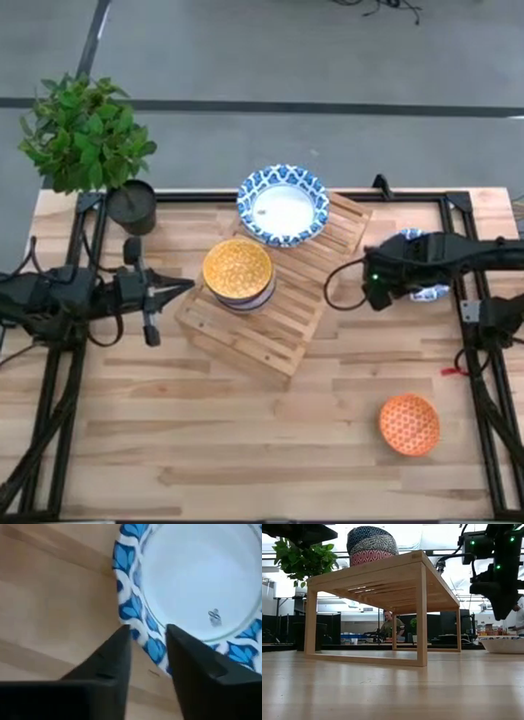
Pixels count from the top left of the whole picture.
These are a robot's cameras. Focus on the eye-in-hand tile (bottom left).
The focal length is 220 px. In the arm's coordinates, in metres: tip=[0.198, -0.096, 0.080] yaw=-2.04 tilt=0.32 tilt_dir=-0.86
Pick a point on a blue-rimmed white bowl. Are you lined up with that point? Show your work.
Blue-rimmed white bowl: pixel (220, 574)
Going straight down, the gripper lands at: (143, 627)
Offset right in the image ≈ 0.081 m
Offset up in the image ≈ 0.037 m
Image right, in the arm's axes = (cos(yaw), sin(yaw)) = (cos(-2.04), sin(-2.04)) = (-0.452, -0.892)
Image up, in the arm's axes = (-sin(yaw), cos(yaw)) = (0.892, -0.452)
Move = offset right * image right + offset up * image up = 0.081 * (-0.452, -0.892) + 0.037 * (0.892, -0.452) = (-0.004, -0.089) m
Goal = tip + move = (0.198, -0.096) + (-0.004, -0.089) = (0.194, -0.185) m
Length of the move = sqrt((-0.004)^2 + (-0.089)^2) = 0.089 m
Lined up (within 0.02 m)? 0.089 >= 0.02, so no
